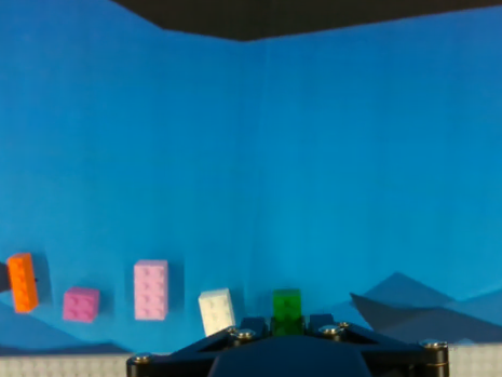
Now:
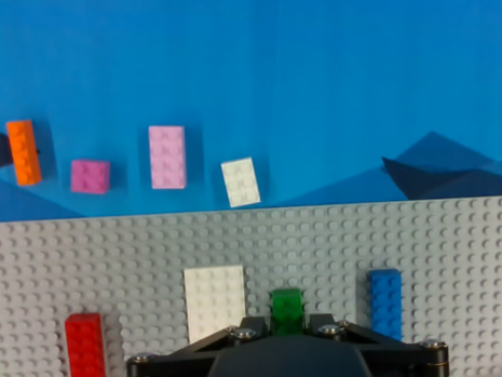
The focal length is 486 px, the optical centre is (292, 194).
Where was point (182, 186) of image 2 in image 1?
[163, 317]
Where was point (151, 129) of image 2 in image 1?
[136, 267]
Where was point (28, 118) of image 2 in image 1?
[27, 250]
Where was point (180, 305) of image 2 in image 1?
out of view
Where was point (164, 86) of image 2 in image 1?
[151, 226]
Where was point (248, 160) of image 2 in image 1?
[224, 293]
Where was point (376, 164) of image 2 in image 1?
[344, 299]
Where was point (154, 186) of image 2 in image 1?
[137, 317]
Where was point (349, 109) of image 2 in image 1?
[319, 250]
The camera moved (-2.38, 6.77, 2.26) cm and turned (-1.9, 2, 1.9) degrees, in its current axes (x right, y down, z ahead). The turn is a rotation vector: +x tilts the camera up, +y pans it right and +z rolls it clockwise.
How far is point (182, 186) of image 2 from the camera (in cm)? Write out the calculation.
Match in image 1: (163, 317)
Lens distortion: small
Without the rotation = (163, 317) rotated by (1.9, -2, -1.9) degrees = (150, 306)
Parallax in y = 306 - 186 = 120 px
Pixels from centre = 306 - 194 = 112 px
Depth = (focal length × move down - pixels from centre × move ahead) / parallax = (486 × 6.77 - 112 × 2.26) / 120 = (3290.22 - 253.12) / 120 = 3037.1 / 120 = 25.3 cm
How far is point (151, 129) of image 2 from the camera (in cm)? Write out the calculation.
Match in image 1: (136, 267)
Lens distortion: small
Without the rotation = (136, 267) rotated by (1.9, -2, -1.9) degrees = (120, 257)
Parallax in y = 257 - 129 = 128 px
Pixels from centre = 257 - 194 = 63 px
Depth = (focal length × move down - pixels from centre × move ahead) / parallax = (486 × 6.77 - 63 × 2.26) / 128 = (3290.22 - 142.38) / 128 = 3147.84 / 128 = 24.6 cm
